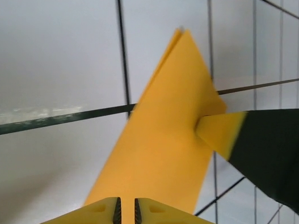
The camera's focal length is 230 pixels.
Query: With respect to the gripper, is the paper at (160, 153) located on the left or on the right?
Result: In this image, the paper at (160, 153) sits on the gripper's right.
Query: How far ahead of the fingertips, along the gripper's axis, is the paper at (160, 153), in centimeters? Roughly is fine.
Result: Along where the gripper points, the separation between its tips and the paper at (160, 153) is 6 cm.
